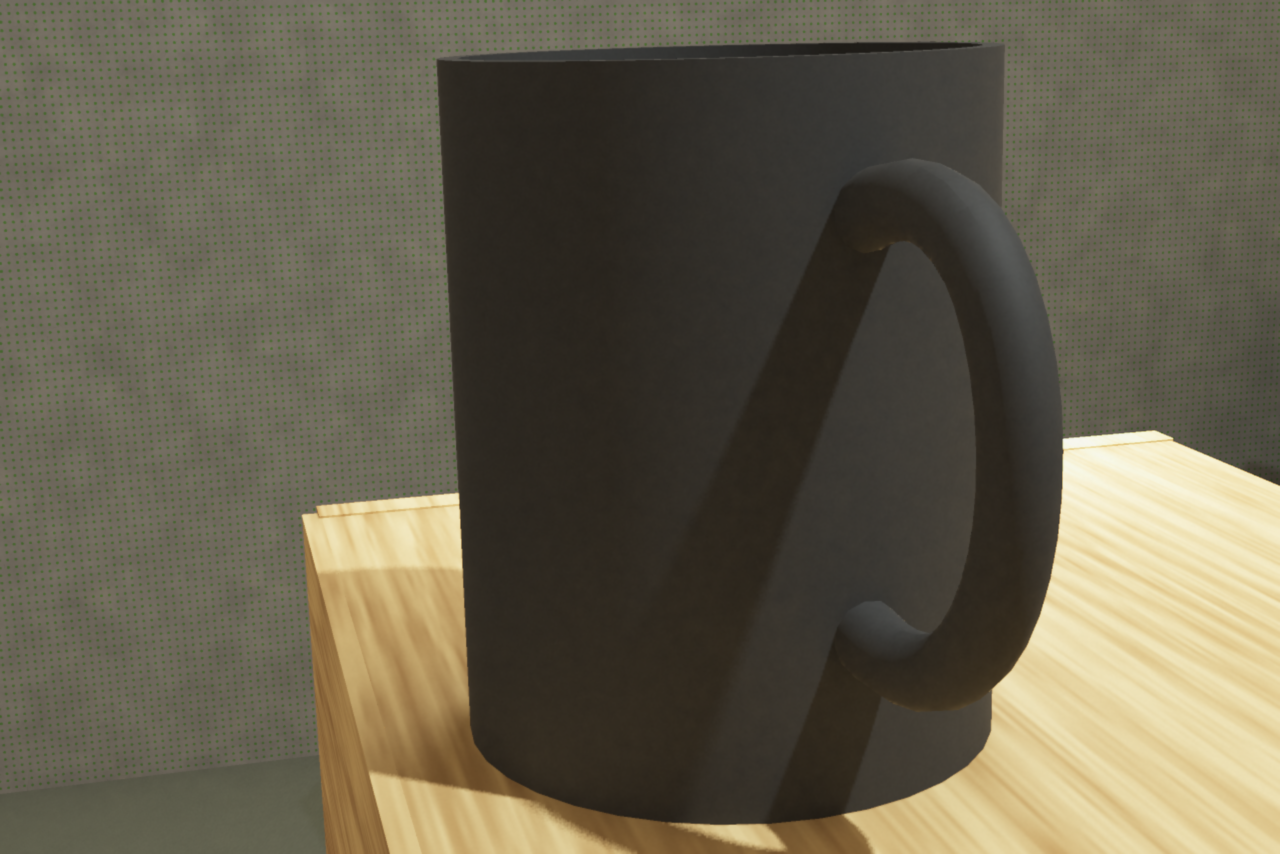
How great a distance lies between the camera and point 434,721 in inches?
10.97

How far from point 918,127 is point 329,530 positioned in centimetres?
19.6

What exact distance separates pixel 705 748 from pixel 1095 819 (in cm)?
5.3

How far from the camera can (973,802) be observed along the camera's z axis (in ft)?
0.81

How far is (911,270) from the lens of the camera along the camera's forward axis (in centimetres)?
23.1

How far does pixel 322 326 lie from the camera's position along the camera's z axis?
2.71 metres

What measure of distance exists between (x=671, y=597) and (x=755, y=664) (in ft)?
0.05

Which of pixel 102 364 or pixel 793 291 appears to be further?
pixel 102 364

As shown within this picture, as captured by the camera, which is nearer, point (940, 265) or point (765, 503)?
point (940, 265)

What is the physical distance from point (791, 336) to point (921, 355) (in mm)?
20

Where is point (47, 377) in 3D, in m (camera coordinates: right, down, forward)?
(-0.867, -0.072, 2.627)

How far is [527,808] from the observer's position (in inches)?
9.73

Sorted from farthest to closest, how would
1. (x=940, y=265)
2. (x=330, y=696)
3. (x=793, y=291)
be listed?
(x=330, y=696)
(x=793, y=291)
(x=940, y=265)

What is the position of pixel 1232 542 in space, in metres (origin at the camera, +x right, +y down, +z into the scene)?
(0.118, 0.023, 0.359)

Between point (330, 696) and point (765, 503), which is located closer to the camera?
point (765, 503)

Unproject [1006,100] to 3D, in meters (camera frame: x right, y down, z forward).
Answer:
(0.594, -0.529, 2.907)

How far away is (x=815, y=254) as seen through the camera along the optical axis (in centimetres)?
22.4

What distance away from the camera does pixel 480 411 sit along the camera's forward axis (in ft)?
0.81

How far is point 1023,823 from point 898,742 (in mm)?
19

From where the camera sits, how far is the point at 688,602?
0.768ft

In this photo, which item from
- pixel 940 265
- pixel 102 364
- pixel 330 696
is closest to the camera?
pixel 940 265

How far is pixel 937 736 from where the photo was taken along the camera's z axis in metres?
0.25

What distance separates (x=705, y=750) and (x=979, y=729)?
0.151ft
